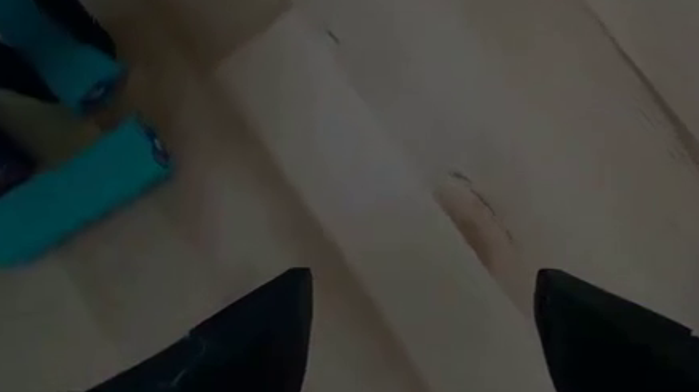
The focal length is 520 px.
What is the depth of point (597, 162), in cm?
19.7
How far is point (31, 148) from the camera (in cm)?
21.4
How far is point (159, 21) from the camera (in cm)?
21.3
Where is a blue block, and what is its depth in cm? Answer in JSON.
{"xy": [74, 194], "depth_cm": 19.6}
